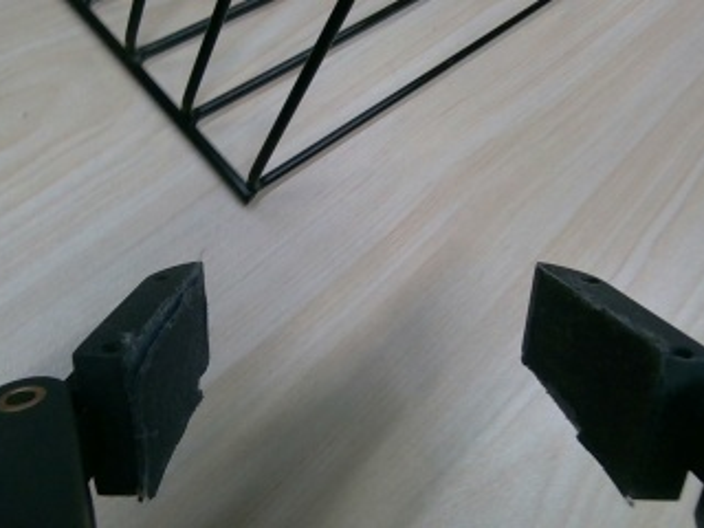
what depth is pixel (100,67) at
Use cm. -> 15.6
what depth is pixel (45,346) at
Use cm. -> 12.1
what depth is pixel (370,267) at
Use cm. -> 14.9
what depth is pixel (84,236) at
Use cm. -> 13.4
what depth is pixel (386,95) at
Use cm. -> 17.6
